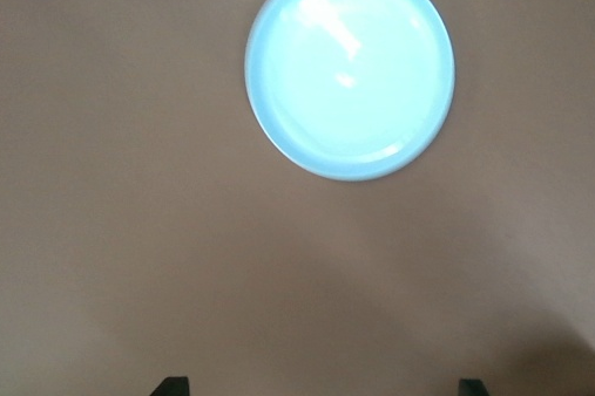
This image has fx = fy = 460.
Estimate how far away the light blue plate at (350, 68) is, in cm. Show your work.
Physical size ≈ 18.7 cm
Edge pixels: (245, 69), (453, 69)
Size in the image = 453 - 245 = 208 px
Depth = focal length × physical size / size in the image = 460 × 18.7 / 208 = 41.4 cm
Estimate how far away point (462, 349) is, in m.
0.498
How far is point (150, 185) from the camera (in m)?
0.461
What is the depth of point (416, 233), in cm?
46.3
